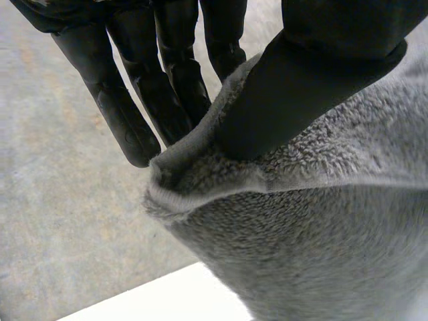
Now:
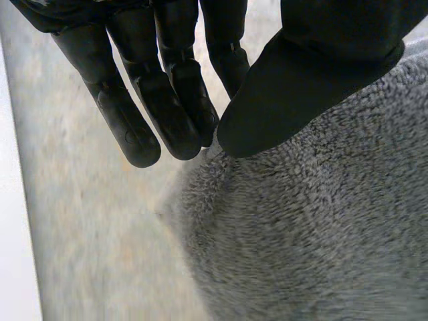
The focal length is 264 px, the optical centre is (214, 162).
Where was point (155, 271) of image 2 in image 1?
[58, 152]
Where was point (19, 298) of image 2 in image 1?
out of view
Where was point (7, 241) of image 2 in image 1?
out of view
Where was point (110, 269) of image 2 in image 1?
[15, 149]
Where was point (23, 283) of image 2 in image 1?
out of view
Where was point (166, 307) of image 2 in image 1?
[68, 179]
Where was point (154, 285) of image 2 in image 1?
[57, 162]
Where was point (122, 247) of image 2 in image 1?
[26, 132]
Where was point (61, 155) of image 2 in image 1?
out of view
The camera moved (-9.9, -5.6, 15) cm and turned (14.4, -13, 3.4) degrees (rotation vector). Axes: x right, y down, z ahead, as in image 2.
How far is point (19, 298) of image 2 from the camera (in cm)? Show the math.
In image 1: out of view, so can't triangulate
Depth by eye ≈ 44.6 cm
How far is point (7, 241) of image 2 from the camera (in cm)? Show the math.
In image 1: out of view, so can't triangulate
Depth by eye ≈ 47.2 cm
